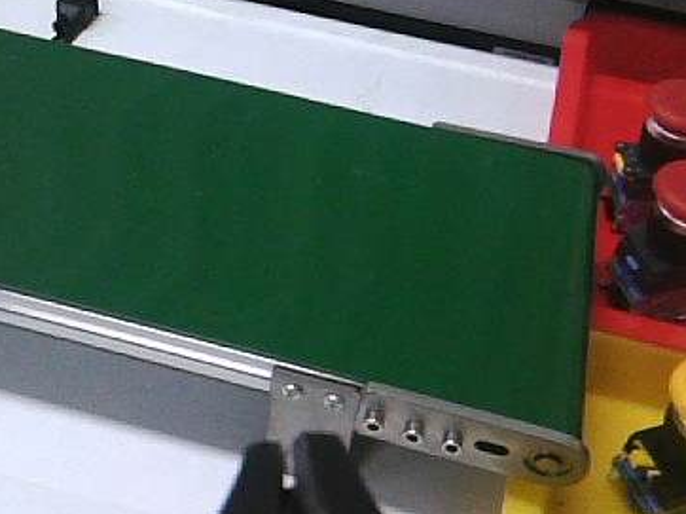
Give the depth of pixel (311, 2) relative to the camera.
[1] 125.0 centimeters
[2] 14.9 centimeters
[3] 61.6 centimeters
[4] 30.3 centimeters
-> 3
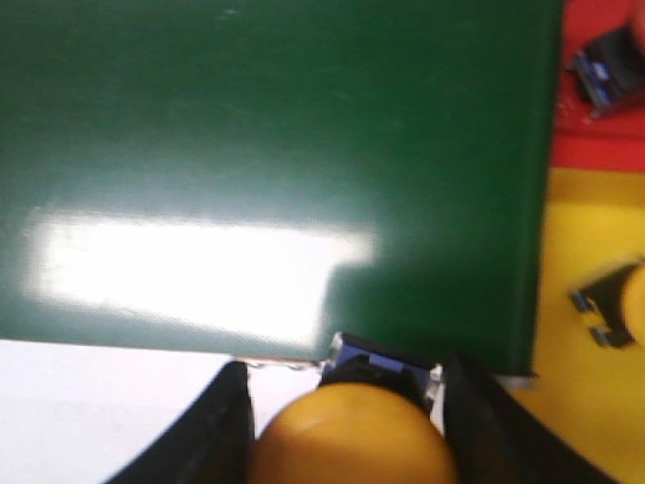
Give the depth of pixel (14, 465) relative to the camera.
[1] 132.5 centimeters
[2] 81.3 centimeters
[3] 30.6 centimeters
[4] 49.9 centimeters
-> 3
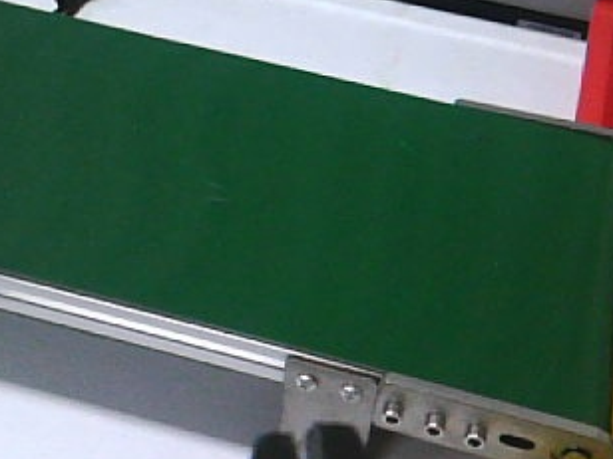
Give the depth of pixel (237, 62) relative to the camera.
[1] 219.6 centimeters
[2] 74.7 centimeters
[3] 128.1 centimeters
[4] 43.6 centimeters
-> 4
